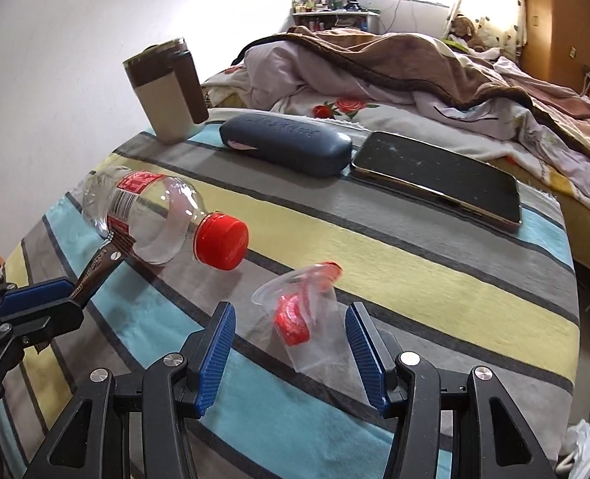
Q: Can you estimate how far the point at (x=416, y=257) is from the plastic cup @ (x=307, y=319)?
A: 3.3 inches
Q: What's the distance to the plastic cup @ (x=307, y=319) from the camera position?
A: 4.8 inches
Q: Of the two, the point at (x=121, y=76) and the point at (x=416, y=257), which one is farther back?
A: the point at (x=121, y=76)
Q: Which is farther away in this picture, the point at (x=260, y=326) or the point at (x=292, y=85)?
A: the point at (x=292, y=85)
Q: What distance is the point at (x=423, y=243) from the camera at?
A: 6.3 inches
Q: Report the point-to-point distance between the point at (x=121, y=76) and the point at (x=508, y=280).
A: 60.0 inches
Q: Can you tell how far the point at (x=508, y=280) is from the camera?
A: 5.2 inches
